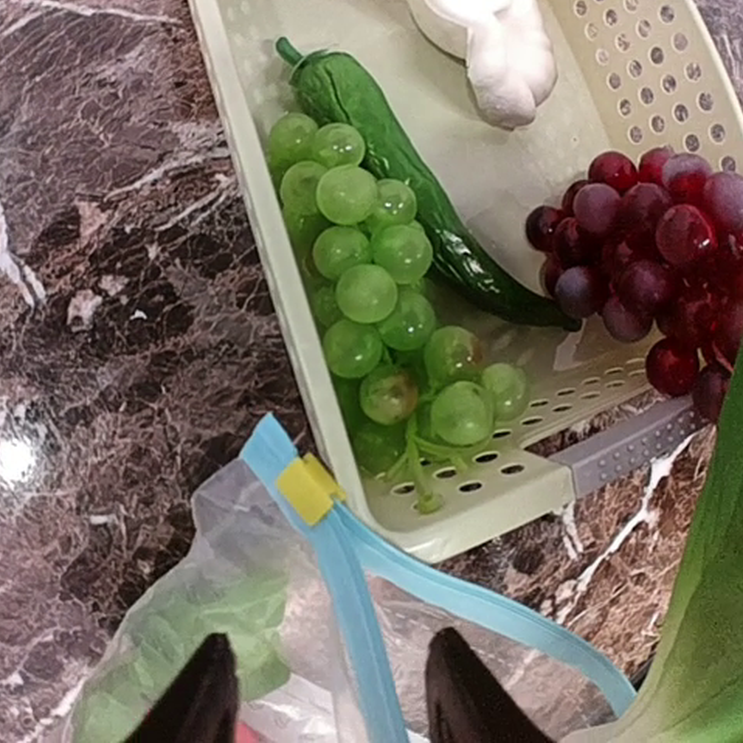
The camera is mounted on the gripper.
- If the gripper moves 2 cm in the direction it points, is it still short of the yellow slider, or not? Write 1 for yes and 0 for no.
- 1
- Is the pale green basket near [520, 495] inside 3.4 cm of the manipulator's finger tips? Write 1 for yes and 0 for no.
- 0
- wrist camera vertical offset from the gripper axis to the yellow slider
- Aligning the fingers with the yellow slider, as seen in the wrist camera, takes a vertical move of 1.5 cm up.
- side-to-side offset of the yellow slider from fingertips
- To line the gripper up with the yellow slider, it needs to move 0.5 cm left.
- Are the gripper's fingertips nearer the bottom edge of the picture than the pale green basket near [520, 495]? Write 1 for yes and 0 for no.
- 1.
